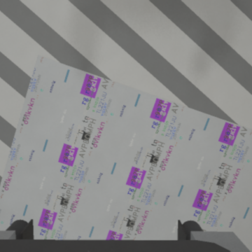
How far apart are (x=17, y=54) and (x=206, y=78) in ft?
0.627

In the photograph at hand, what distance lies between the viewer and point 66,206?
22.7cm

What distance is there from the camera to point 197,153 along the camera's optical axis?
0.222 meters

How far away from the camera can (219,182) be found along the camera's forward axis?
0.226 meters

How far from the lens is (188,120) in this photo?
0.219 meters

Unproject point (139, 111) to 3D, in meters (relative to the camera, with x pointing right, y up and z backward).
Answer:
(0.014, 0.015, -0.217)

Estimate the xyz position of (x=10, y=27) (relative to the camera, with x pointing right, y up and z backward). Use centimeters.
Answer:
(-11.4, 9.8, -20.6)

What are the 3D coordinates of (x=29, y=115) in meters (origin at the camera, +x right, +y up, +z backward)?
(-0.100, 0.010, -0.215)

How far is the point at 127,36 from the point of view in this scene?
20.9cm

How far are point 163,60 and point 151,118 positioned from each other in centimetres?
5.9

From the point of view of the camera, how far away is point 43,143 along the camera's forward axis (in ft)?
0.718

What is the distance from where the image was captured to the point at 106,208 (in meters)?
0.227

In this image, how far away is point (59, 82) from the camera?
0.697 ft

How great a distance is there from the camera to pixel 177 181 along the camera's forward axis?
0.225 m

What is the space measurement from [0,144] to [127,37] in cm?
17.1
